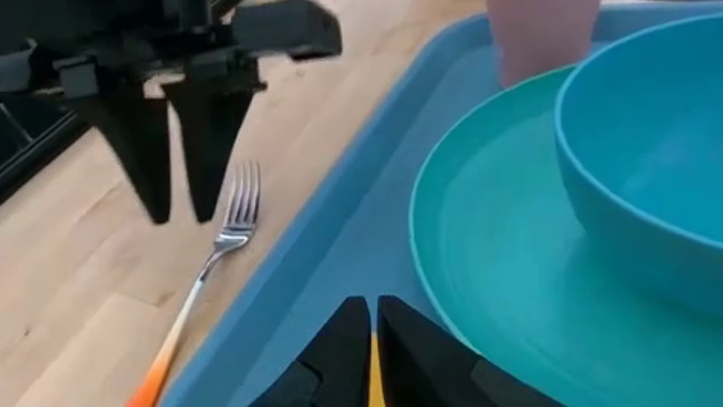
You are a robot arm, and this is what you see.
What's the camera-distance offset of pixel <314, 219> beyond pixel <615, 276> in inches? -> 2.1
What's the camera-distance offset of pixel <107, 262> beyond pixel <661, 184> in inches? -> 2.9
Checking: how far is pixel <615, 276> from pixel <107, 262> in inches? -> 12.8
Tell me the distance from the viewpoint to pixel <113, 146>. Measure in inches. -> 9.7
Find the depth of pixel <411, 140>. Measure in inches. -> 14.9
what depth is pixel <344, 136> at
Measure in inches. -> 15.8
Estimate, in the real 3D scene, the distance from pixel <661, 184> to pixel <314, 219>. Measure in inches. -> 7.5
